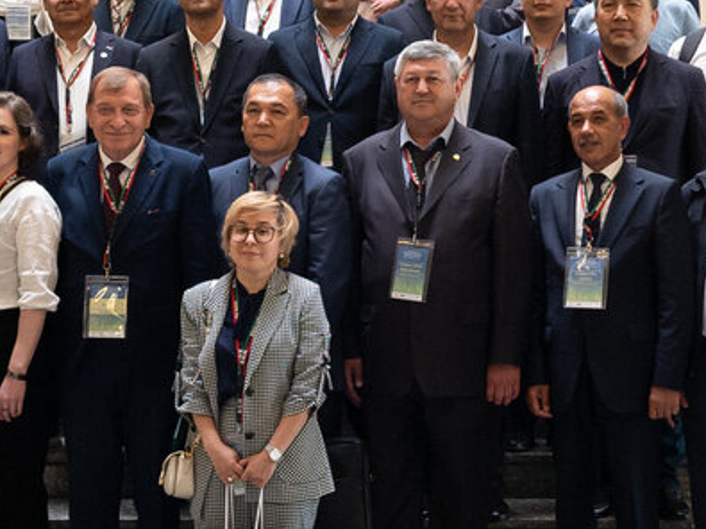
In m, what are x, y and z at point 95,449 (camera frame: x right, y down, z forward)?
(-0.70, 0.50, 4.04)

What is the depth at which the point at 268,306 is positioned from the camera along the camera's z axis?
12.7 ft

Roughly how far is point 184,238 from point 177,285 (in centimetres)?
13

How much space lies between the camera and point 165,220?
13.3 feet

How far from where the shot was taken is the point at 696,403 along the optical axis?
4.28 meters

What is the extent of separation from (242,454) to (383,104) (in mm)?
1295

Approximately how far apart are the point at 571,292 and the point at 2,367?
156 cm

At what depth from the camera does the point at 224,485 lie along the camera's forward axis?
12.7ft

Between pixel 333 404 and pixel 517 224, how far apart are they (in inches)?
27.8

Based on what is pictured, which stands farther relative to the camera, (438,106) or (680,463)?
(680,463)

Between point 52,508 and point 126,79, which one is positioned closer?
point 126,79

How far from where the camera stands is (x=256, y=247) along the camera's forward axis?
3.80 m

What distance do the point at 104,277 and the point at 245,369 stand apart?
46 cm

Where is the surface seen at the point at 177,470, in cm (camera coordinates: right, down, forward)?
(-45, 53, 386)

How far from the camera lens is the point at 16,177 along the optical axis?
13.1 ft

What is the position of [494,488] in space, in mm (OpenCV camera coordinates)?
(424, 686, 4711)

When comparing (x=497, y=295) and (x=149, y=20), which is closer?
(x=497, y=295)

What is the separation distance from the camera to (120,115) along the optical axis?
3996 mm

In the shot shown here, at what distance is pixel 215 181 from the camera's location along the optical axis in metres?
4.22

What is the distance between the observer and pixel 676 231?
13.8 feet

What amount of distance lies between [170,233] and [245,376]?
1.61ft
